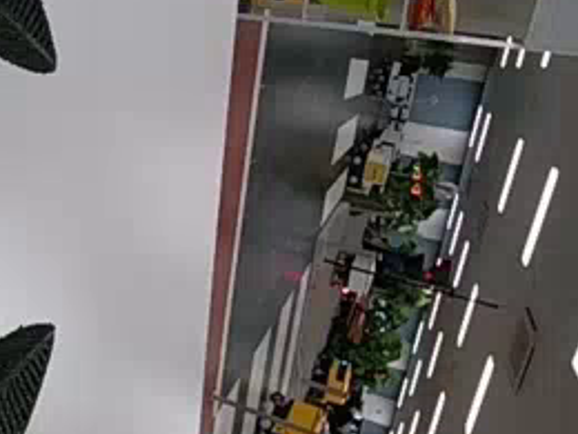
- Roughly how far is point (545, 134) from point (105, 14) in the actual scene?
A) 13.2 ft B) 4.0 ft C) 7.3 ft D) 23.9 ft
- D
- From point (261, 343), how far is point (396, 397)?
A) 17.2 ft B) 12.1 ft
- A
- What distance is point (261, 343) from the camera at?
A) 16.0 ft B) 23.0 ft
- A
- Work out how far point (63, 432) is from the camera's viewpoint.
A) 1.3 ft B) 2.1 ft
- A
